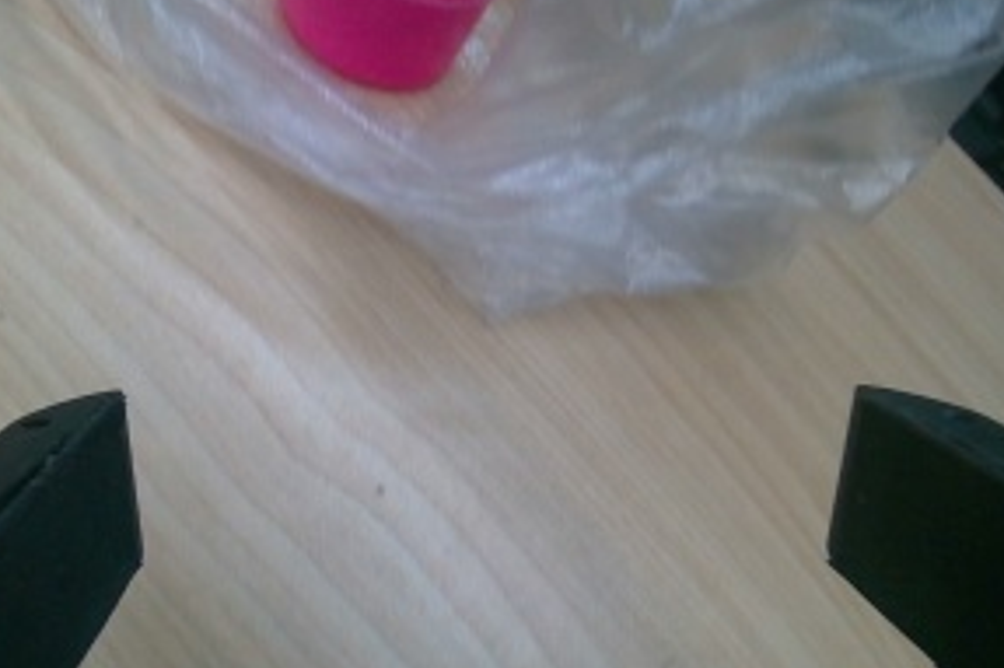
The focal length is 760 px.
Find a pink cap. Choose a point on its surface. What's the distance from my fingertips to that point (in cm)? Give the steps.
Where the fingertips would meet: at (471, 407), depth ≈ 11.2 cm
Pink cap: at (383, 5), depth ≈ 21.4 cm
Forward = object depth - fingertip depth = 21.4 - 11.2 = 10.2 cm
Right of the fingertips ≈ -1.7 cm
Down from the fingertips ≈ -10.8 cm
Straight-line distance = √(forward² + right² + down²) = √(10.2² + (-1.7)² + (-10.8)²) = 15.0 cm
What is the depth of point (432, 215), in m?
0.20
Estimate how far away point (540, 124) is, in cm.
17.6
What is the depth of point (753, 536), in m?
0.23
